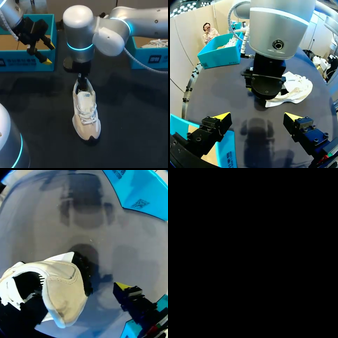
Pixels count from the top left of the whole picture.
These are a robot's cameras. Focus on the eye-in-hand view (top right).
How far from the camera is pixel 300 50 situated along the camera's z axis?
624mm

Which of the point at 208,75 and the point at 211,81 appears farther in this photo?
the point at 208,75

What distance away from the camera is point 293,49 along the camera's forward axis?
0.314ft

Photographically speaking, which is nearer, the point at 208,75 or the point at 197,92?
the point at 197,92

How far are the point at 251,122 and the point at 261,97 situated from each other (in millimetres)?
177

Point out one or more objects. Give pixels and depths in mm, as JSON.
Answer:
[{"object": "sneaker", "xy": [300, 89], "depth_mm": 245}]

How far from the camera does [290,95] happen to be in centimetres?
25.3

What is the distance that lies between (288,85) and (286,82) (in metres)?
0.02

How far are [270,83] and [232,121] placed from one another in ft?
0.79

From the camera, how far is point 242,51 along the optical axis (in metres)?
0.16

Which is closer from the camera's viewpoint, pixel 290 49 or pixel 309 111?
pixel 290 49

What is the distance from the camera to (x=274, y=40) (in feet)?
0.27

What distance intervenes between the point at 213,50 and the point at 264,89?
2.350 feet

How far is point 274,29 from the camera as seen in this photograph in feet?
0.23

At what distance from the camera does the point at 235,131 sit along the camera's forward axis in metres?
0.26

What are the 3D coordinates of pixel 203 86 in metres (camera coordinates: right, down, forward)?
(-0.321, 0.015, 0.394)

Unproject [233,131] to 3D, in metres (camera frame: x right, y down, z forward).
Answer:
(-0.088, 0.195, 0.255)

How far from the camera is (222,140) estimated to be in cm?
22.1
